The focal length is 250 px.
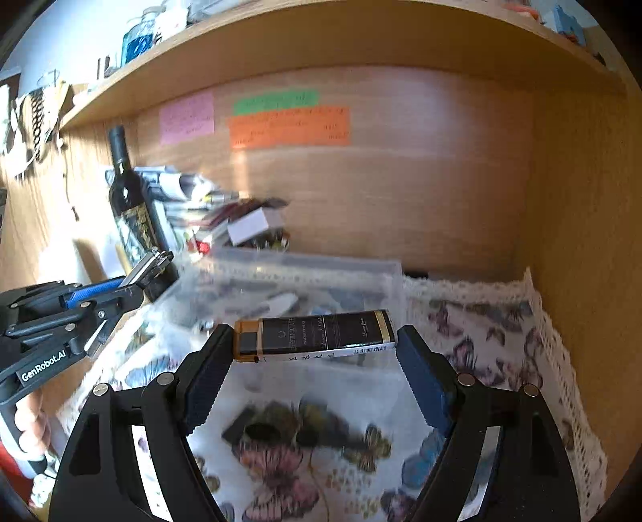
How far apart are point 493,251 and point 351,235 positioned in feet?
0.85

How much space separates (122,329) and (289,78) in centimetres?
46.2

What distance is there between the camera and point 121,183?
0.851 ft

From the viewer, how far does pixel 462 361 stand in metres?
0.23

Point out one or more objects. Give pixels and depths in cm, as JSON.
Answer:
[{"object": "lighter", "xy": [317, 335], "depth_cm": 11.0}]

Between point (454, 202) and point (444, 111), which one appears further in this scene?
point (454, 202)

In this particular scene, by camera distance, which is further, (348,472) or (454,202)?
(454,202)

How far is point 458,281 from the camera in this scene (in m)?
0.34

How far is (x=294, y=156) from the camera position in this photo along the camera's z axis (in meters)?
0.37

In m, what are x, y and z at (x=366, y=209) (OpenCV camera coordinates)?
(0.083, -0.092, 0.385)

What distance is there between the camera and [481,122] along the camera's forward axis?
258 millimetres

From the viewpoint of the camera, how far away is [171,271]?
362mm

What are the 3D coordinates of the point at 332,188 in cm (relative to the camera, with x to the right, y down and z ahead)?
(2.8, -12.4, 38.2)

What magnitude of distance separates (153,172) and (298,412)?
0.37 meters

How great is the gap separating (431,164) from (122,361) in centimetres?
51.2

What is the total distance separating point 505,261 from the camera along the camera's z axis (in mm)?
352

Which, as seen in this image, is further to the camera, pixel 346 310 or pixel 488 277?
pixel 488 277

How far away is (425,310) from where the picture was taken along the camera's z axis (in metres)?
0.31
